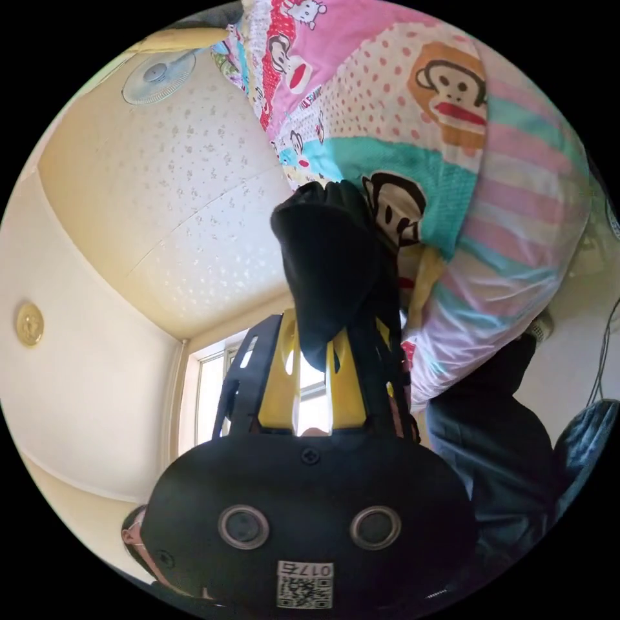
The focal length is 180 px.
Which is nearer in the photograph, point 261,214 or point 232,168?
point 232,168

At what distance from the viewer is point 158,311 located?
181.4 centimetres

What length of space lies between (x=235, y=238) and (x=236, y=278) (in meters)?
0.454

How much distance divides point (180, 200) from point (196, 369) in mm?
2045

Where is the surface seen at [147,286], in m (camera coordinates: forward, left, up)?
(1.534, 1.816, 0.338)

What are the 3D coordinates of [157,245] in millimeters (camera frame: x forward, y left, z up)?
(1275, 1429, 667)

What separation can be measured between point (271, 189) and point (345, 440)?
1587mm

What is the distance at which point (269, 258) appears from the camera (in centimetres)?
170.1

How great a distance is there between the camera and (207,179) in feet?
3.333

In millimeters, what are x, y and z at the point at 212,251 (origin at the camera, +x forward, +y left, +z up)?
(1497, 908, 609)

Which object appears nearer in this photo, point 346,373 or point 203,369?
point 346,373

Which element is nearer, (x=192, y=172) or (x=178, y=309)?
(x=192, y=172)

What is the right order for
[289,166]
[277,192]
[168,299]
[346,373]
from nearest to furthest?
[346,373], [289,166], [277,192], [168,299]

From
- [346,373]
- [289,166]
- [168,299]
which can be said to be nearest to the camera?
[346,373]

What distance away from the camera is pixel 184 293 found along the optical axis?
1750mm

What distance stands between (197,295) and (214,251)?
61.9cm

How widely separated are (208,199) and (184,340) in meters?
1.971

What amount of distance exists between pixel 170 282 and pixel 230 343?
3.304 feet

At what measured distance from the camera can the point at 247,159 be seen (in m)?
0.978

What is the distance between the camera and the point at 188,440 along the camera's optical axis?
1523 millimetres

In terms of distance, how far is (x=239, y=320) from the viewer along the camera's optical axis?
6.918ft

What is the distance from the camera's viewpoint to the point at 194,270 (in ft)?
5.192

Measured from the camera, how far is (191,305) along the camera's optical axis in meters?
1.893
